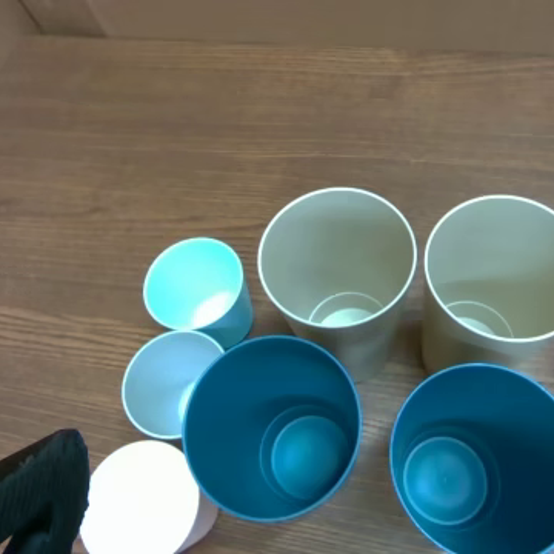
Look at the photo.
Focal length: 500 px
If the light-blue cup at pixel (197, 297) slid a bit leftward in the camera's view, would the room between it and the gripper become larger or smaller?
larger
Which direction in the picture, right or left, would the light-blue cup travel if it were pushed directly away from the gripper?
left
